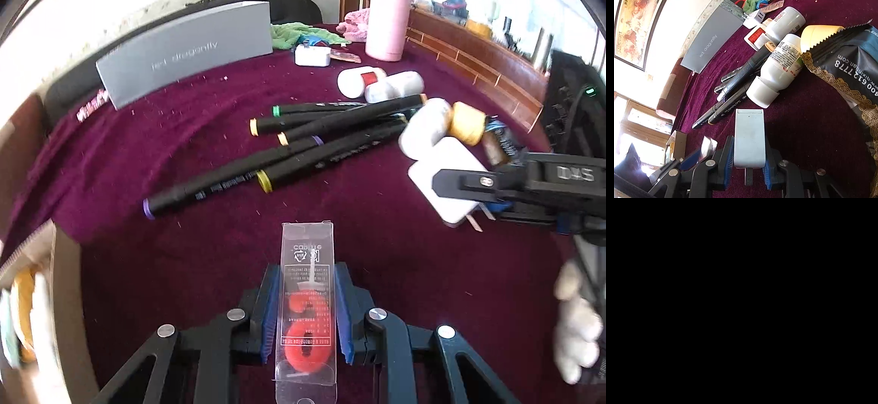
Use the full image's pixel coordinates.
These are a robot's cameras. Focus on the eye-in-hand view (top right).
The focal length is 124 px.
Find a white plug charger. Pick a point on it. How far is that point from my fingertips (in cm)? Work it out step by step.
Where the fingertips would meet: pixel (747, 143), depth ~ 12.9 cm
White plug charger: pixel (749, 138), depth ~ 9.0 cm
Ahead = object depth - fingertip depth = 9.0 - 12.9 = -3.9 cm
Right of the fingertips ~ 0.1 cm
Down from the fingertips ~ -1.5 cm
Total distance = sqrt(ahead**2 + right**2 + down**2) = sqrt((-3.9)**2 + 0.1**2 + (-1.5)**2) = 4.2 cm
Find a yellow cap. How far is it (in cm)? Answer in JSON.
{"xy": [815, 35], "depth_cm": 7.0}
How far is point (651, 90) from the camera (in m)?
2.221
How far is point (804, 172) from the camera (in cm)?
6.8
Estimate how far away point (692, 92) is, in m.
0.463
